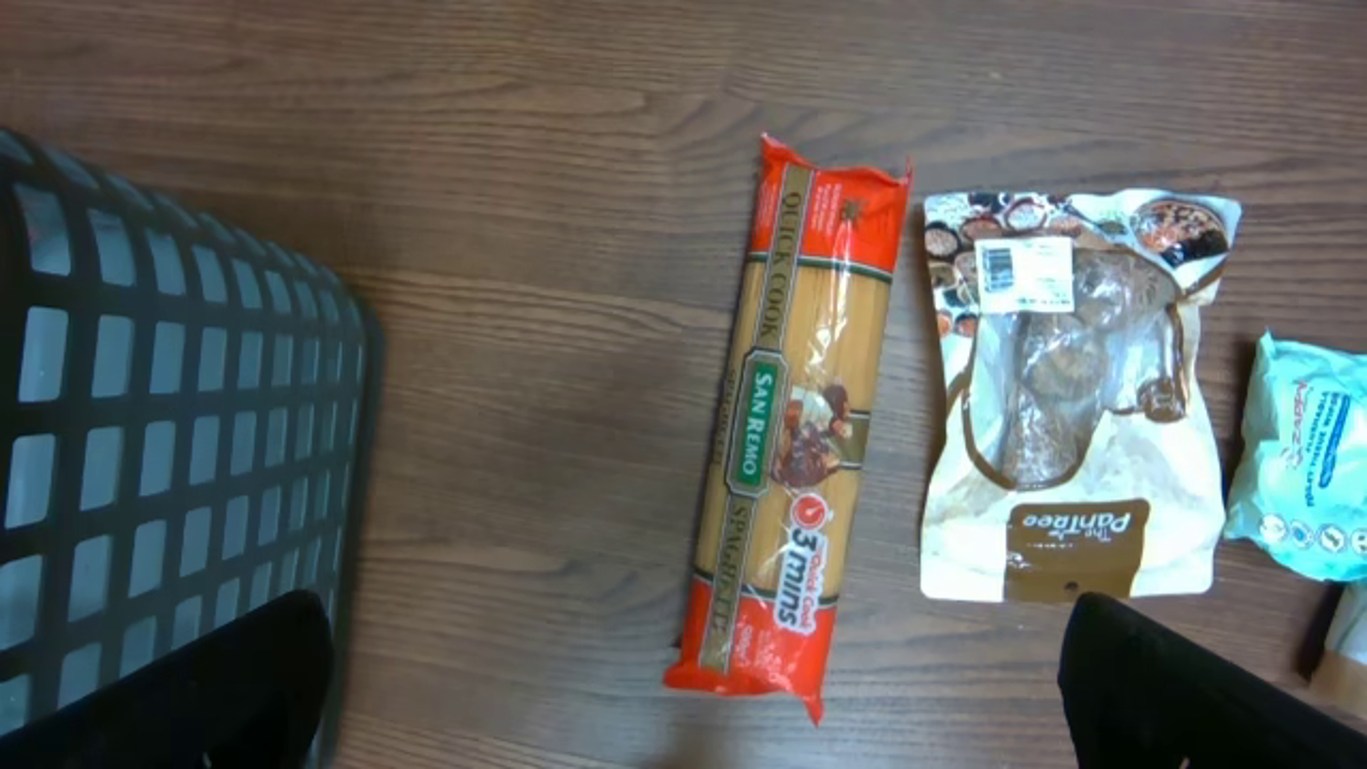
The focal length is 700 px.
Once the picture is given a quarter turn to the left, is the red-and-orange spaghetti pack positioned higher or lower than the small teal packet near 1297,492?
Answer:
Lower
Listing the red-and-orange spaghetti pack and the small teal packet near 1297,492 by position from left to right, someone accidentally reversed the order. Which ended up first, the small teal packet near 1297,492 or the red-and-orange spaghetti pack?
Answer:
The small teal packet
